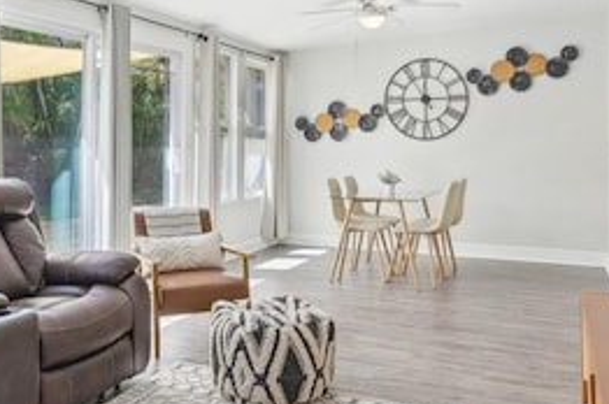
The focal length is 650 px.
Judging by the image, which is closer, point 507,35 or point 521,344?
point 521,344

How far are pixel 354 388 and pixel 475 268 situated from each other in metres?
3.70

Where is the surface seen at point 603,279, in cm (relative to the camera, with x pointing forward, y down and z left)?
(634, 68, -265)

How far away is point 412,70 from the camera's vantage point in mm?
7591

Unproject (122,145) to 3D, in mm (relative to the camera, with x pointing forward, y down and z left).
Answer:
(5092, -463, 1481)

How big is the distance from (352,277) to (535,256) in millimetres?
2241

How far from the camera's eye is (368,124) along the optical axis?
7.85m

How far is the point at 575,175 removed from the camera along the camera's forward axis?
706 cm

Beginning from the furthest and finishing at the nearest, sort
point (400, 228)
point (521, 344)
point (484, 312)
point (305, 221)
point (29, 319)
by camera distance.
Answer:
point (305, 221) > point (400, 228) > point (484, 312) > point (521, 344) > point (29, 319)

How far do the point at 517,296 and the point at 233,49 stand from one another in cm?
387

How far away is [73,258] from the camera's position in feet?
11.4

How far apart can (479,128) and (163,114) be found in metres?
3.48

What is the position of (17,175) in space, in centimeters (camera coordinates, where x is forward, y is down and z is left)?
(442, -19, 205)

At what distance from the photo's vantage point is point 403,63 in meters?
7.62

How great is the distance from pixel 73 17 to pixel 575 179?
17.1 feet

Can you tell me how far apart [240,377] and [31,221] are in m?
1.55

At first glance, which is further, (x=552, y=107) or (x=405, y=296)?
(x=552, y=107)

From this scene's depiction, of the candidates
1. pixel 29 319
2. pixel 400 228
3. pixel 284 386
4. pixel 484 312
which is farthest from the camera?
pixel 400 228

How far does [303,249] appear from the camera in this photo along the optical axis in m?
7.81

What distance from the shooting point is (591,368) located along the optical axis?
2.00m

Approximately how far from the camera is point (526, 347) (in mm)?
4213

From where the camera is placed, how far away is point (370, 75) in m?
7.79

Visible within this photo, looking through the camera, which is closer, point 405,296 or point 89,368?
point 89,368
